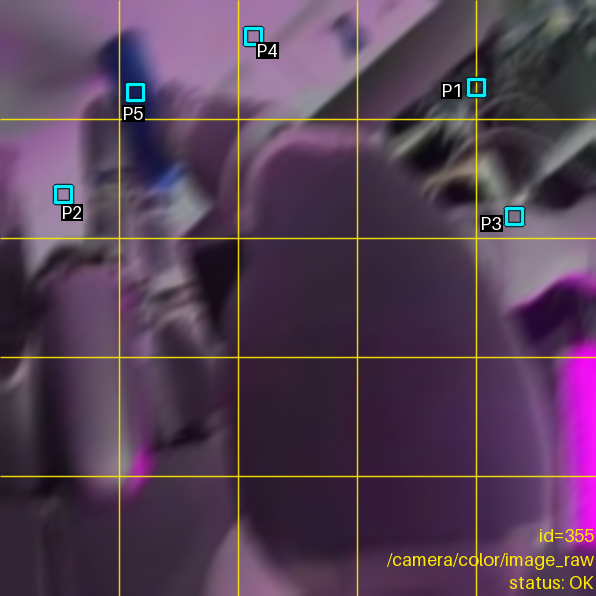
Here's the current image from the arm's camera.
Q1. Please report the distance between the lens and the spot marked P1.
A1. 80.2cm.

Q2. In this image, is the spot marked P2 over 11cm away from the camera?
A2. Yes.

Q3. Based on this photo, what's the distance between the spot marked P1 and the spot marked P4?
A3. 85.2cm.

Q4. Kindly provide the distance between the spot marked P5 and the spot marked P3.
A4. 44.6cm.

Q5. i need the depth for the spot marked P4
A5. 16.9cm.

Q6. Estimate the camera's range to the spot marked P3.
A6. 40.9cm.

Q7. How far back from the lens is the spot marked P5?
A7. 10.3cm.

